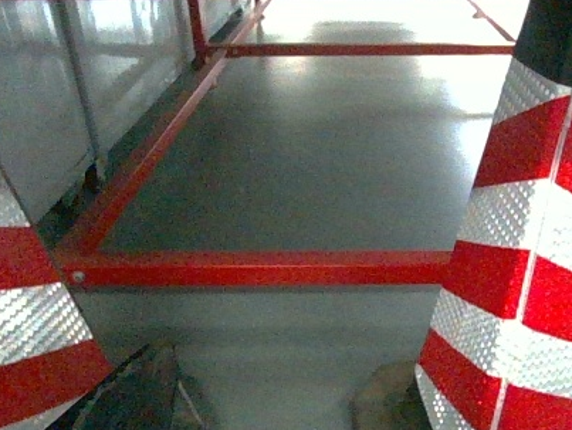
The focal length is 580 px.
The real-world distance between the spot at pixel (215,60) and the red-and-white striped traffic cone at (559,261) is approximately 1.633 m.
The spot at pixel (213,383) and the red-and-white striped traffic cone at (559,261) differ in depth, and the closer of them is the red-and-white striped traffic cone at (559,261).
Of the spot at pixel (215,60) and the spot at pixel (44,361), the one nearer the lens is the spot at pixel (44,361).
